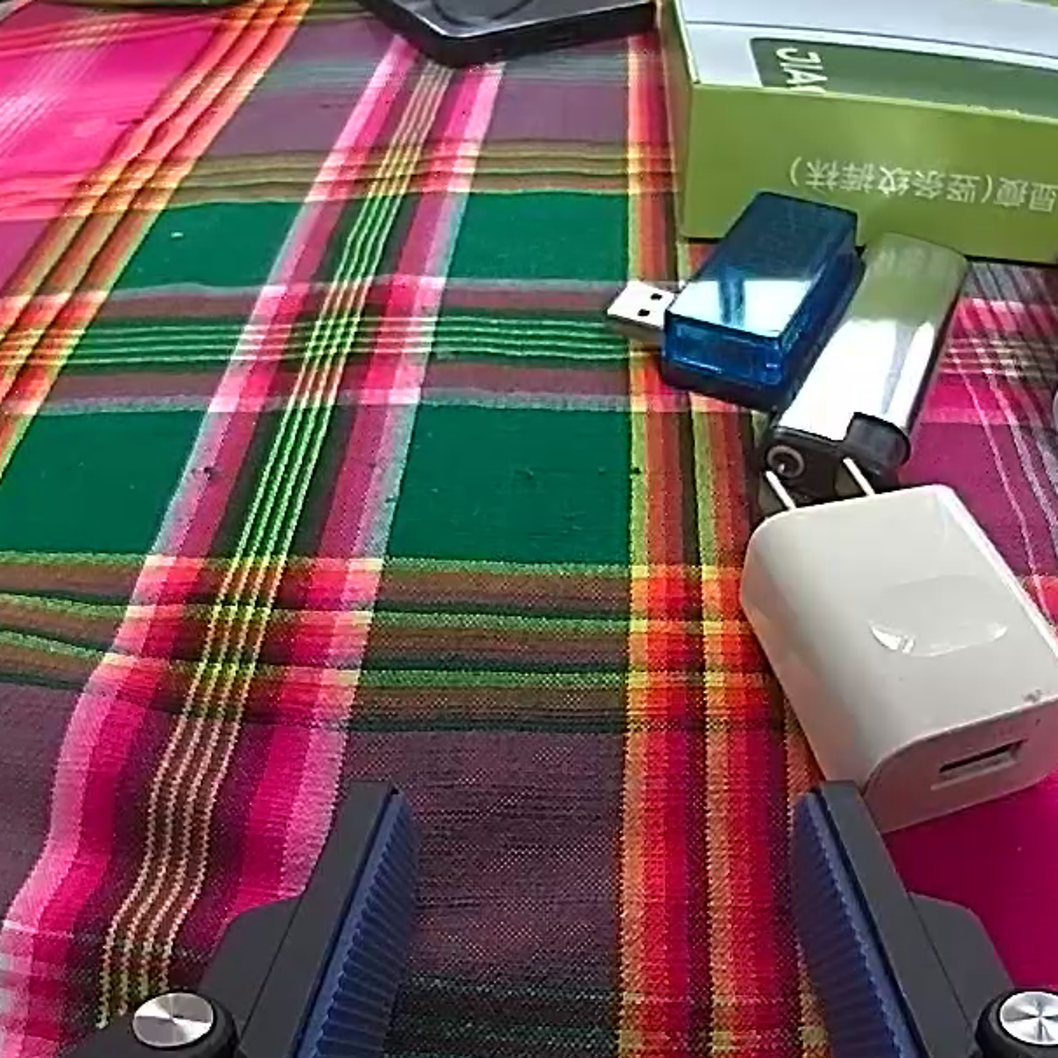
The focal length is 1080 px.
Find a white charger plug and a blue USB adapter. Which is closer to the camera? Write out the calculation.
White charger plug: pixel (917, 662), depth ≈ 12.0 cm
Blue USB adapter: pixel (753, 315), depth ≈ 17.8 cm
Depths: 12.0 < 17.8
Closer to the camera: white charger plug
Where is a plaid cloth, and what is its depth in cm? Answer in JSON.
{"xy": [180, 442], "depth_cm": 17.7}
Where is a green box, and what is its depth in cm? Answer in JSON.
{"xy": [996, 166], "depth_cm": 20.1}
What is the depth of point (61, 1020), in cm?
10.6
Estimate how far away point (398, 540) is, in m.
0.161
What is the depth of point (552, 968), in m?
0.114
